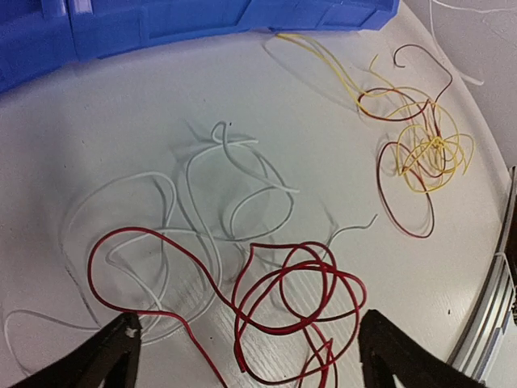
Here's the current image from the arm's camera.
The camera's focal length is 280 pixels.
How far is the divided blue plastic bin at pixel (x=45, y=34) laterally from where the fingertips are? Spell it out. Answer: ten centimetres left
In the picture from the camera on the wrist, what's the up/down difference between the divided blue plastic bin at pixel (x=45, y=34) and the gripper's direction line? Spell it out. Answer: twelve centimetres up
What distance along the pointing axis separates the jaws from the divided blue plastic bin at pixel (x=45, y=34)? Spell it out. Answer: six centimetres
